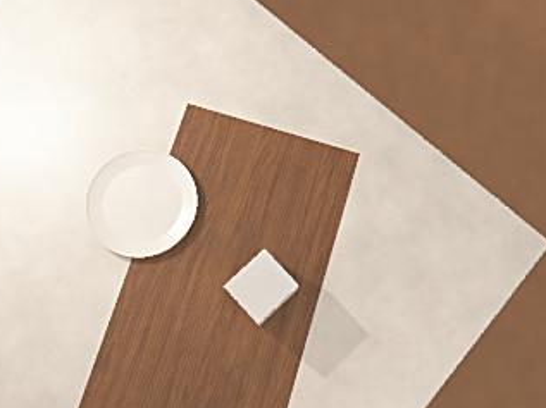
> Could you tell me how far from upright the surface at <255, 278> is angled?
90 deg.
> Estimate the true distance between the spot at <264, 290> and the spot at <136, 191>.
267 millimeters.
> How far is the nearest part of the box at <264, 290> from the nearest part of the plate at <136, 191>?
105 millimeters.
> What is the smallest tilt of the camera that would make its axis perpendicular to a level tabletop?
11 deg.
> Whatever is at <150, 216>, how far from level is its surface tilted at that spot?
0 deg.
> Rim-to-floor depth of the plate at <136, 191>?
10 millimeters.
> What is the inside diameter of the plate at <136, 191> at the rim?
169 millimeters.
